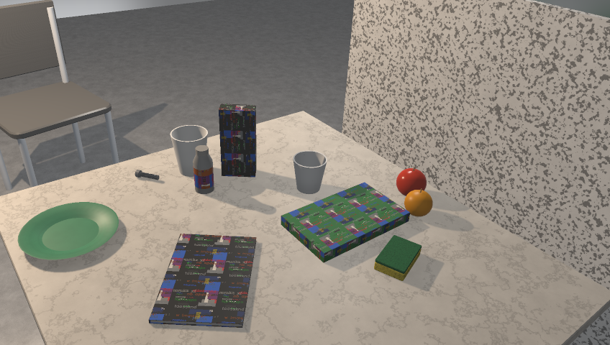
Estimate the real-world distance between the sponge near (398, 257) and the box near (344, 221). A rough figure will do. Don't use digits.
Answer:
one hundred fifty-two millimetres
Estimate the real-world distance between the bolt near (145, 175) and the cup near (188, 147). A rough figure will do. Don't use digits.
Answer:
one hundred thirty-four millimetres
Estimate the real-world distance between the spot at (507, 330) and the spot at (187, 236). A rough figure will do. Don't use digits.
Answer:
six hundred forty-four millimetres
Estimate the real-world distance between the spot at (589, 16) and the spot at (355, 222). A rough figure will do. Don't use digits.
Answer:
six hundred fifty-five millimetres
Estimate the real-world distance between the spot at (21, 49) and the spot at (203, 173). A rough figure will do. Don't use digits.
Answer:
one thousand six hundred nine millimetres
